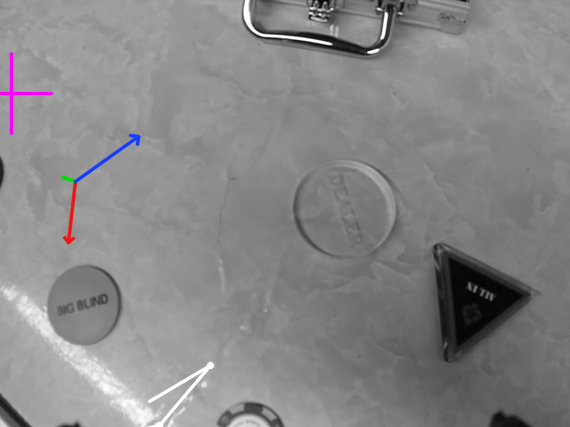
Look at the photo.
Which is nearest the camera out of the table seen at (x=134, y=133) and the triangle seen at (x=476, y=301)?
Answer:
triangle
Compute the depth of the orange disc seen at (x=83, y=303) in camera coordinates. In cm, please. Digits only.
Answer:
26.1
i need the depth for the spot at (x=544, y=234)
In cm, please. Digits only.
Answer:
26.5
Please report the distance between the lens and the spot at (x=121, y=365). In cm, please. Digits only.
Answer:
25.3
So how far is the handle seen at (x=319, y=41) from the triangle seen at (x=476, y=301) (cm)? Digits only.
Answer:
19.4
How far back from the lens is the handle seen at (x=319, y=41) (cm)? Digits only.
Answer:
29.6
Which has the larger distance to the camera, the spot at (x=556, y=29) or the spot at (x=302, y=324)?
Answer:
spot at (x=556, y=29)
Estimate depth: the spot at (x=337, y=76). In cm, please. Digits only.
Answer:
29.9
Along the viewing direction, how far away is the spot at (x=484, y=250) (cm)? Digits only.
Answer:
26.4
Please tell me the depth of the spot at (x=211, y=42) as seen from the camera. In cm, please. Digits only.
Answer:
31.0
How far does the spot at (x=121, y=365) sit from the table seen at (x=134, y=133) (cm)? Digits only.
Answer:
14.9
